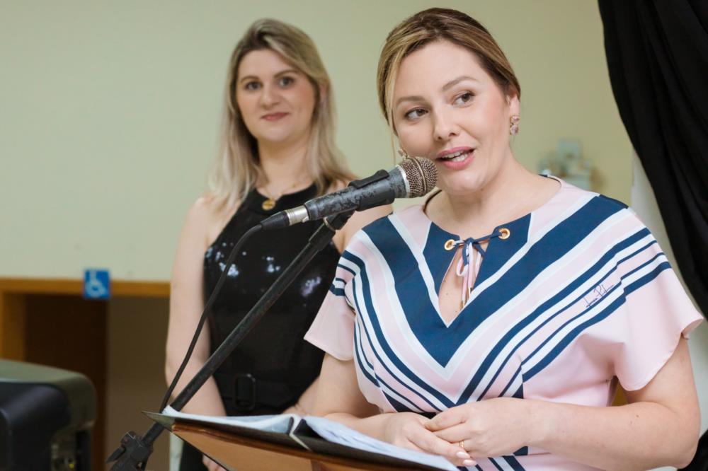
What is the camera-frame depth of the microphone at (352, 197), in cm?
210.4
